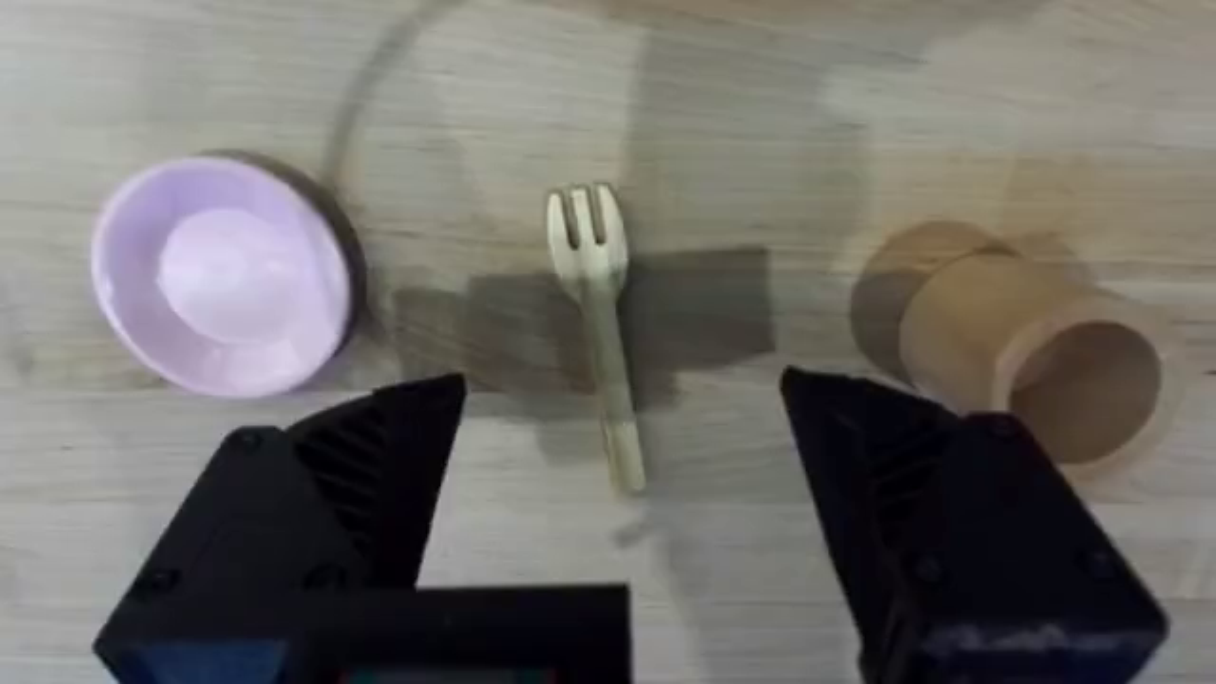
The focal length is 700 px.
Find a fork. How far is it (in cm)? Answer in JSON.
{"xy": [599, 325], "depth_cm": 24.0}
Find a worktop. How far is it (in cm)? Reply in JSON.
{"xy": [762, 76], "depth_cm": 21.9}
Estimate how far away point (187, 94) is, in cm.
21.3
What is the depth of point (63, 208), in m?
0.222
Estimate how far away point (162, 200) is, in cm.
21.5
